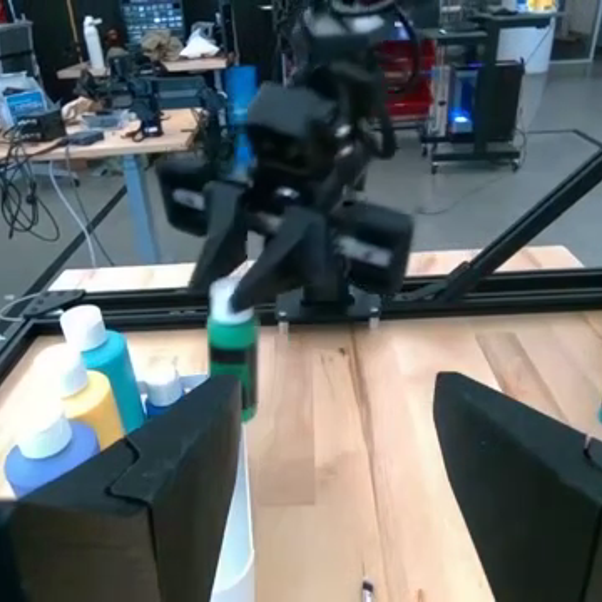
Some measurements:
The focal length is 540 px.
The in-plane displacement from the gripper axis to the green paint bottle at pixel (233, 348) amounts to 4.8 centimetres to the left and 8.5 centimetres down.
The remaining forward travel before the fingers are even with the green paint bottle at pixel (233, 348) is 21.2 centimetres.
